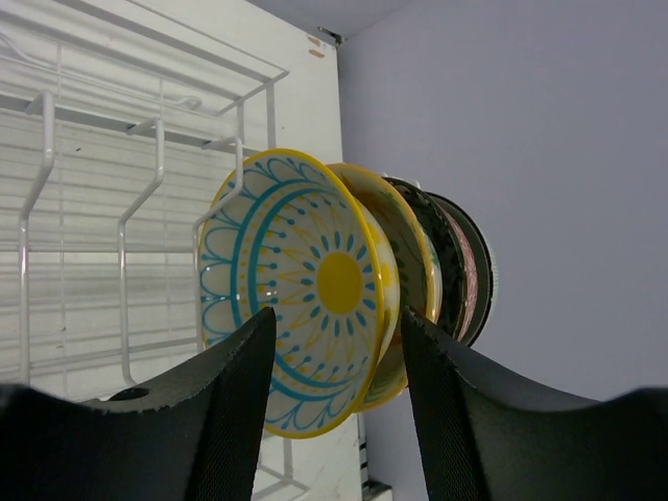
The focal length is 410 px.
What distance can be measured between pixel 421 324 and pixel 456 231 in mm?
92

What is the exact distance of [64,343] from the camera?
1.169ft

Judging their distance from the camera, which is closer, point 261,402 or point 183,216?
point 261,402

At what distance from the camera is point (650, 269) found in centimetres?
42.3

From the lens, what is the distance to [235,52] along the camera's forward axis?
509mm

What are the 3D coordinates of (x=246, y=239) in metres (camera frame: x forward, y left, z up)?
(0.219, 0.051, 0.010)

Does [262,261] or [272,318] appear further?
[262,261]

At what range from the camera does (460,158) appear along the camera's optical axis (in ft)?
1.85

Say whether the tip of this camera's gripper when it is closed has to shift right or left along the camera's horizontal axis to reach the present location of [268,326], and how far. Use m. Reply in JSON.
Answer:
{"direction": "left", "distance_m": 0.022}

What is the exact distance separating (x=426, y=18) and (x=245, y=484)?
65.9cm

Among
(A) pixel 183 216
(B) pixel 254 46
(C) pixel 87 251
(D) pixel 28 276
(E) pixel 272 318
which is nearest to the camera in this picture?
(E) pixel 272 318

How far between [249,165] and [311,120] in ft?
1.45

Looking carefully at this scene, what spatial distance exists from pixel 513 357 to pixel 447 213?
1.260 ft

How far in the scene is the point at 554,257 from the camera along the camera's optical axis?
0.49m

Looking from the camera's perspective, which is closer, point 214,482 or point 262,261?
point 214,482

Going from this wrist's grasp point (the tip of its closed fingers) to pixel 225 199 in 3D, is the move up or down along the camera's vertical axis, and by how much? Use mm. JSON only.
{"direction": "up", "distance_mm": 46}

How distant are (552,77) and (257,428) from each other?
535 mm

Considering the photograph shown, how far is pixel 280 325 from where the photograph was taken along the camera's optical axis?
0.22 m

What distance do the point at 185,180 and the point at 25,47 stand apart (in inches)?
6.74

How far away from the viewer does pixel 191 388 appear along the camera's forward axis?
0.248ft

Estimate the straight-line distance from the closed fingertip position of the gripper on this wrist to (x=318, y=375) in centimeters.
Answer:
5.9

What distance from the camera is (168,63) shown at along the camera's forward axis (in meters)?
0.45

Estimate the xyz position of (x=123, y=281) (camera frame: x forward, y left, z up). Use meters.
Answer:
(0.391, 0.210, -0.023)

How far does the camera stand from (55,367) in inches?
13.82

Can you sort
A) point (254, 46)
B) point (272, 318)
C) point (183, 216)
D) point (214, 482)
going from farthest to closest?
point (254, 46) > point (183, 216) > point (272, 318) > point (214, 482)

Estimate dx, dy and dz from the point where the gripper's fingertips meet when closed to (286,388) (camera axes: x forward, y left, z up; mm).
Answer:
(46, 25, -45)

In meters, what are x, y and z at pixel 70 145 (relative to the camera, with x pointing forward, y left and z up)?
(0.371, 0.248, 0.102)
